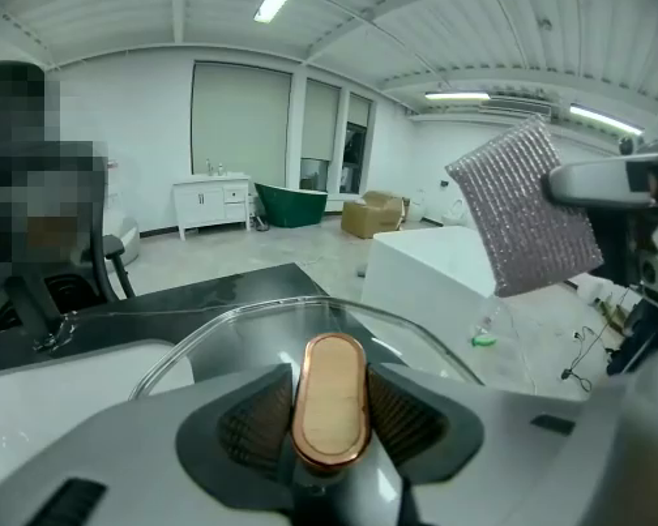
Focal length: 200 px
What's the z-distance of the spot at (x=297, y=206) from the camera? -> 2.87 m
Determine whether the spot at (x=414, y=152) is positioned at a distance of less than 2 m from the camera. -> no
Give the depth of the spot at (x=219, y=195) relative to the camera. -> 2.30 m
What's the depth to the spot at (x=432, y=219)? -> 4.49 m
